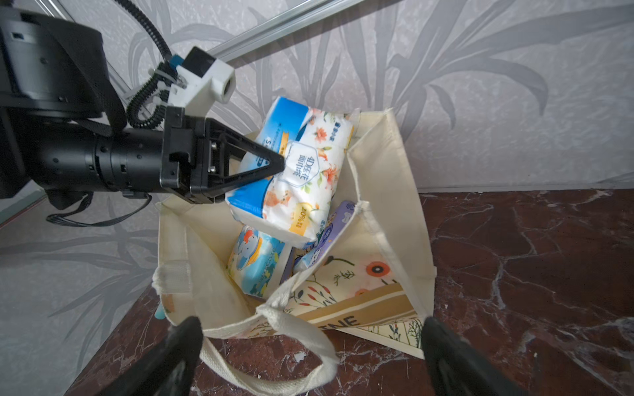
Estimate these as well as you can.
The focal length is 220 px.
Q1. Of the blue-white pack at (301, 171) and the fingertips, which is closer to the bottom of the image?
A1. The fingertips.

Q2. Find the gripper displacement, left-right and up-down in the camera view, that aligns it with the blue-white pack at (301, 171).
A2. Left 10 millimeters / up 10 millimeters.

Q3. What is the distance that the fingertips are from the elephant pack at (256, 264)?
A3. About 239 millimeters.

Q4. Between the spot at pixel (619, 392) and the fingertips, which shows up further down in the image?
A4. The spot at pixel (619, 392).

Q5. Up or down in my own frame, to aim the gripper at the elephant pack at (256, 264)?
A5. Down.

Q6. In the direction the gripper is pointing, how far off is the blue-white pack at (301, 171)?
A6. About 152 millimeters.

